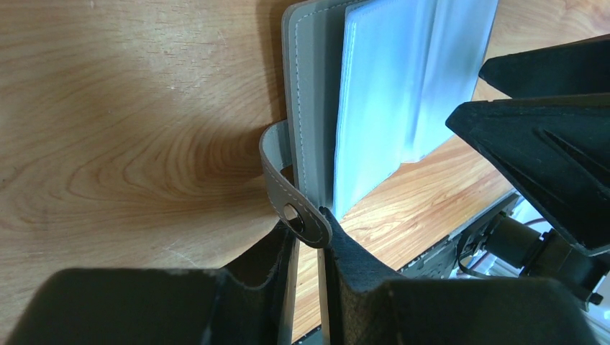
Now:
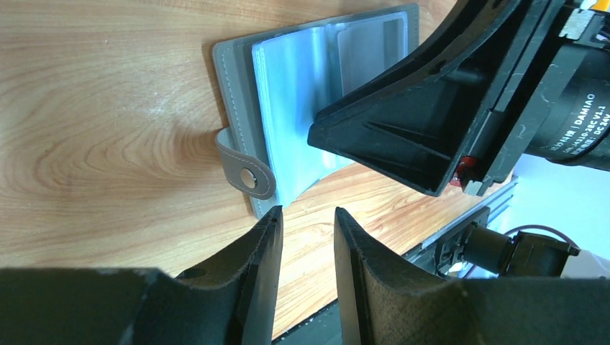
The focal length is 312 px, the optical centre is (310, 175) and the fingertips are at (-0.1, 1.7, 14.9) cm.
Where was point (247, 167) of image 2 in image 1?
[293, 205]
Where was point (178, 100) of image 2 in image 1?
[204, 95]
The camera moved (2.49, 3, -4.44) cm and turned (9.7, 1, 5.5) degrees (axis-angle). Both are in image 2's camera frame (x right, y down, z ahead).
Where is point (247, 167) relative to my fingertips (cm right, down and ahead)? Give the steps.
Match in image 1: (293, 205)
Lens distortion: small
Corrected for the turn = (293, 205) rotated by (-9.7, -1, -5.5) degrees = (293, 262)
Shift in y = 262 − 167 = 95 px
Pixels from centre = 262 − 175 = 87 px
Depth = (focal length × move down − pixels from centre × move ahead) ÷ shift = (312 × 3 − 87 × (-4.44)) ÷ 95 = (936 − (-386.28)) ÷ 95 = 1322.28 ÷ 95 = 13.9 cm
Right of the camera = (x − centre x) × depth ÷ focal length = (247 − 310) × 13.9 ÷ 312 = -2.8 cm
Down from the camera = (y − centre y) × depth ÷ focal length = (167 − 175) × 13.9 ÷ 312 = -0.4 cm
Offset = (right, down, depth) − fingertips = (-2.8, -0.4, 13.9) − (-0.1, 1.7, 14.9) = (-2.7, -2.1, -1.0) cm
Between the fingers? no
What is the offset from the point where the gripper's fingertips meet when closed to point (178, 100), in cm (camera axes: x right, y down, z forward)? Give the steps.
Match in image 1: (204, 95)
Lens distortion: small
Corrected for the turn = (204, 95) rotated by (-9.7, -1, -5.5) degrees = (196, 160)
Shift in y = 160 − 100 = 60 px
Pixels from centre = 160 − 175 = -15 px
Depth = (focal length × move down − pixels from centre × move ahead) ÷ shift = (312 × 3 − (-15) × (-4.44)) ÷ 60 = (936 − 66.6) ÷ 60 = 869.4 ÷ 60 = 14.5 cm
Right of the camera = (x − centre x) × depth ÷ focal length = (178 − 310) × 14.5 ÷ 312 = -6.1 cm
Down from the camera = (y − centre y) × depth ÷ focal length = (100 − 175) × 14.5 ÷ 312 = -3.5 cm
Offset = (right, down, depth) − fingertips = (-6.1, -3.5, 14.5) − (-0.1, 1.7, 14.9) = (-6.0, -5.2, -0.4) cm
Between the fingers? no
